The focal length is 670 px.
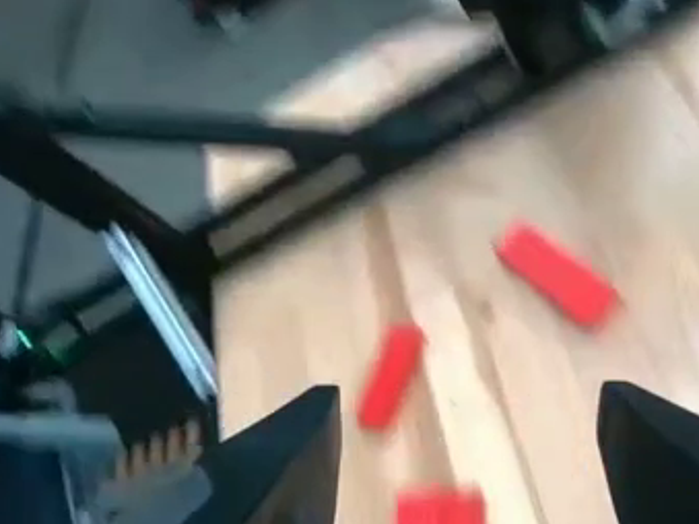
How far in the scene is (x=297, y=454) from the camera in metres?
0.077

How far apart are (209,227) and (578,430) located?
1.291ft

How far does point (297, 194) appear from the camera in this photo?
60.2 cm

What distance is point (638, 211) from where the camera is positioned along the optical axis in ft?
1.387

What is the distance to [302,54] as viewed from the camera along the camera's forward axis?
229.4cm

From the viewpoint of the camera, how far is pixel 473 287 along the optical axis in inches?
18.36

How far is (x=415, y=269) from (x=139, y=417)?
1.456 m

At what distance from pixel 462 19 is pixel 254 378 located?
37.1 cm

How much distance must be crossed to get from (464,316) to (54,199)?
0.315 meters

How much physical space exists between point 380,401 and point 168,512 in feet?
1.295

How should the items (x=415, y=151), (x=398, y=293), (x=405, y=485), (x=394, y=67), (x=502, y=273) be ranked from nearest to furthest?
(x=405, y=485) → (x=502, y=273) → (x=398, y=293) → (x=415, y=151) → (x=394, y=67)

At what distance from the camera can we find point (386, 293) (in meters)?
0.507

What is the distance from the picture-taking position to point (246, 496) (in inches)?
2.61

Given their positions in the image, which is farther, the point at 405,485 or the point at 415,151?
the point at 415,151

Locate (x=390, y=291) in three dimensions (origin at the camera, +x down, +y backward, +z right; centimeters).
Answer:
(2.3, -50.7, 3.3)

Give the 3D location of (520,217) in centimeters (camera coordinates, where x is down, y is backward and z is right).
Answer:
(-3.2, -47.3, 12.4)

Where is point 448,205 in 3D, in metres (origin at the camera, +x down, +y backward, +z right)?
(-0.044, -0.517, 0.078)

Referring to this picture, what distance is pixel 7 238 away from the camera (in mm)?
2856

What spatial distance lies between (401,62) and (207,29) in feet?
7.683

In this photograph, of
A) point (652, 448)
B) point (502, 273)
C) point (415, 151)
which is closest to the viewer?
point (652, 448)

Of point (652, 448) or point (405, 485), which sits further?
point (405, 485)

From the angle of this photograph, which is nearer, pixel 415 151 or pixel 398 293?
pixel 398 293

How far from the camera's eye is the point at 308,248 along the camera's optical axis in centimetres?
58.1
